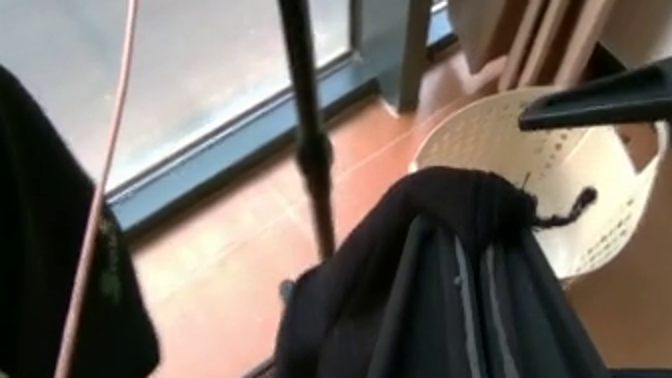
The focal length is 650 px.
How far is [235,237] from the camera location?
1500 millimetres

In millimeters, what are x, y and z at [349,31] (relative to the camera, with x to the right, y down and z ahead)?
(40, -384, 1653)

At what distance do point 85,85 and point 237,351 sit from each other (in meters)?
0.591

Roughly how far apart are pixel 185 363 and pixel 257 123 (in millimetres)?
579

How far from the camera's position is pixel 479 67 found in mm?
1645

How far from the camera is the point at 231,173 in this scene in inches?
61.04

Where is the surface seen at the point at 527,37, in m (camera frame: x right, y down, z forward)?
(0.427, -0.338, 1.448)

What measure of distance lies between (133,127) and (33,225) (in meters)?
0.965

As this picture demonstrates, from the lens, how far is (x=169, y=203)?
149.3 cm

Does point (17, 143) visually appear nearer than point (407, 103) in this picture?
Yes

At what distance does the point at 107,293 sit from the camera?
0.702 metres

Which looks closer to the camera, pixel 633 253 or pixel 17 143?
pixel 17 143

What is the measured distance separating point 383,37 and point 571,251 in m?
0.634

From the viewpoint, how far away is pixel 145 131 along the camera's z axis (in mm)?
1500

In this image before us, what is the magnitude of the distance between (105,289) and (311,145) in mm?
277

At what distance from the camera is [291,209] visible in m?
1.534

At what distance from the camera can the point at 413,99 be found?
63.91 inches

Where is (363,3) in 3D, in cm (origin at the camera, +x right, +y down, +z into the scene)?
(6.7, -41.3, 151.0)

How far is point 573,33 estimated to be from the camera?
1418 millimetres

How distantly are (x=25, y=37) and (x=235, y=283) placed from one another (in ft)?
1.970
